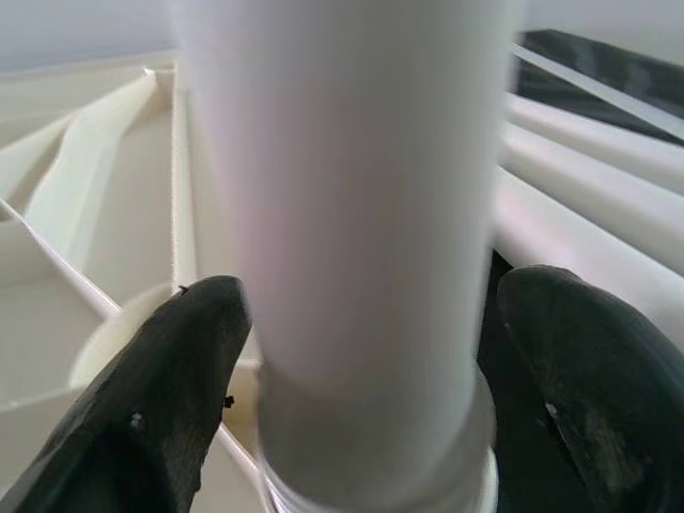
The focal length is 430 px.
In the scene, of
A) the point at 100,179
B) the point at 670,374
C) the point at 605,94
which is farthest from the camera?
the point at 605,94

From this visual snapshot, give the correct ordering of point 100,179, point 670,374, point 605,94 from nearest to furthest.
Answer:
point 670,374 → point 100,179 → point 605,94

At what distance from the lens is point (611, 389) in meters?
0.066

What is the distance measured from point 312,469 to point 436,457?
2.1cm

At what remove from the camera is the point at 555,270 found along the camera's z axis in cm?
8.2

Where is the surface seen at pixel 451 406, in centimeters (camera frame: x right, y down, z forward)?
(1.9, 2.8, 7.5)

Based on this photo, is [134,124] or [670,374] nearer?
[670,374]

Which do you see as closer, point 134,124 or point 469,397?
point 469,397

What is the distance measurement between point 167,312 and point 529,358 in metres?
0.070

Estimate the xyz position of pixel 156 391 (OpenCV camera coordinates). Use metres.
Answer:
(-0.027, 0.021, 0.061)

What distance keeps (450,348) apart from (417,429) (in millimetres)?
16

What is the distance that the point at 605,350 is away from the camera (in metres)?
0.069

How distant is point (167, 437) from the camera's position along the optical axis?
0.203ft

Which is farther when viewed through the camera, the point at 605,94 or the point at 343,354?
the point at 605,94

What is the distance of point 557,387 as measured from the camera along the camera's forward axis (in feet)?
0.248

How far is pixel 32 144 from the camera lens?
0.905 ft

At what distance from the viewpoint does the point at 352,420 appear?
0.068 meters

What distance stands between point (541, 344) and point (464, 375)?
16mm

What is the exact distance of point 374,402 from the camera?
6.7 centimetres

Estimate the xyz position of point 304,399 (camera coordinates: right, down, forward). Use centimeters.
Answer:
(-0.6, 2.5, 7.2)

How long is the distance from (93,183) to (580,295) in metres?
0.265

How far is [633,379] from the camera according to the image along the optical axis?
0.210 ft
